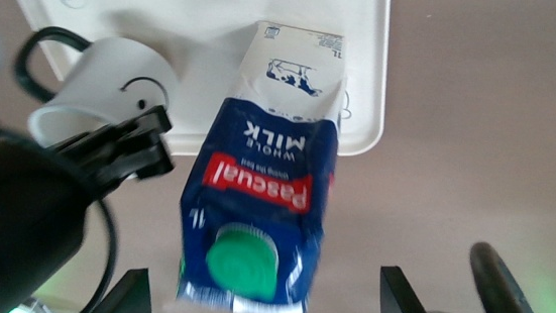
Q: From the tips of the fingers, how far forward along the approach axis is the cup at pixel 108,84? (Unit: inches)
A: About 5.2 in, forward only.
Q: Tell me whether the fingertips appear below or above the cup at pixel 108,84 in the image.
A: The fingertips appear below the cup at pixel 108,84 in the image.
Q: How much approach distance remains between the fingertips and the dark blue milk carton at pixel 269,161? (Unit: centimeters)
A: I'd say 5.1 cm.
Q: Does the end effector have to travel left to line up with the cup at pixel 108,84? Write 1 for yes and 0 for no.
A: 1
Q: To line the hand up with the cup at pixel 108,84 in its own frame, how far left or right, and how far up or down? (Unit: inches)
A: Move 4.8 in to the left and 3.1 in up.
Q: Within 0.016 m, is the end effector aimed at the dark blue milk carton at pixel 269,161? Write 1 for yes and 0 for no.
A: 0
